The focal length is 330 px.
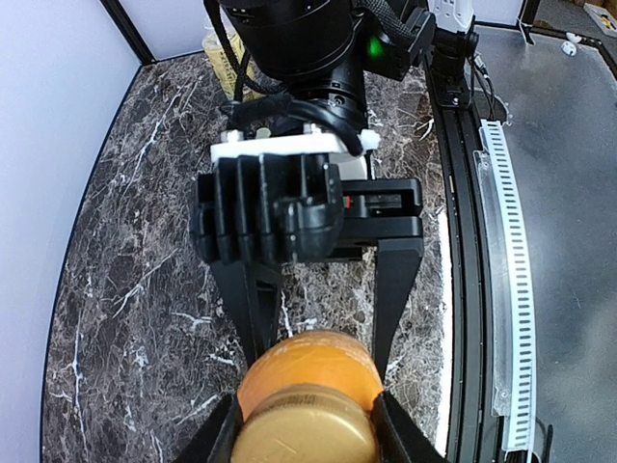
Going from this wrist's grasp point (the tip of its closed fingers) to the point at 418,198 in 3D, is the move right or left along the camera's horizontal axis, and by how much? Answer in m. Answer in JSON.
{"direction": "right", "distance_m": 0.051}

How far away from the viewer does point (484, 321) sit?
0.39 m

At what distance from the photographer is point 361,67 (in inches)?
7.30

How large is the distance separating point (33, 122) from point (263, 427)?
71.3 cm

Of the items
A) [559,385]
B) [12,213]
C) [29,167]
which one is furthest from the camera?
[29,167]

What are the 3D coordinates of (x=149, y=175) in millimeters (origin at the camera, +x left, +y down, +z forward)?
(293, -112, 592)

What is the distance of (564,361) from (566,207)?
244 millimetres

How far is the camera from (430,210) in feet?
1.52

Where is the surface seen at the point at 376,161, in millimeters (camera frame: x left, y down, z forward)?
(-122, -113, 512)

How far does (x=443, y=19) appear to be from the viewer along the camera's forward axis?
0.41 metres

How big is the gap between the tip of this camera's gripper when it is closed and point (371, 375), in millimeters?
25

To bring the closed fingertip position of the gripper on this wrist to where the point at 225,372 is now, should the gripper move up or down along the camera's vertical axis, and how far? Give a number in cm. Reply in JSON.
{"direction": "down", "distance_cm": 14.3}

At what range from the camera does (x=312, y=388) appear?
0.271 feet

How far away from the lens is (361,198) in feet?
0.48

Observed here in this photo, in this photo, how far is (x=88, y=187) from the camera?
62.2cm

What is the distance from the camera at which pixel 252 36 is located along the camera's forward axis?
13.1cm

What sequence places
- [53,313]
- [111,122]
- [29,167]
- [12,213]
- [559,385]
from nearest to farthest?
[559,385]
[12,213]
[29,167]
[53,313]
[111,122]

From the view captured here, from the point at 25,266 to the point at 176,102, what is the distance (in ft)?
1.54

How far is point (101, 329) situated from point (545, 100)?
0.94m

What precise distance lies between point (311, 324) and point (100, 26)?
845mm

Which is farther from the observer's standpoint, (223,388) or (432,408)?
(223,388)

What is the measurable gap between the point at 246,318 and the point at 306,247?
0.209 feet

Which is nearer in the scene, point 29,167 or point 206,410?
point 206,410

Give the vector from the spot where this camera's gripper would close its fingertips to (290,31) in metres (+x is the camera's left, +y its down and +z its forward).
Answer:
(0.007, -0.140, 0.032)

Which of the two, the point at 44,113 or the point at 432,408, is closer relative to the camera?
the point at 432,408

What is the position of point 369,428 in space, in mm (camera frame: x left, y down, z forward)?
(-17, 49, 72)

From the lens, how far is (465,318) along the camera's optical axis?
401 millimetres
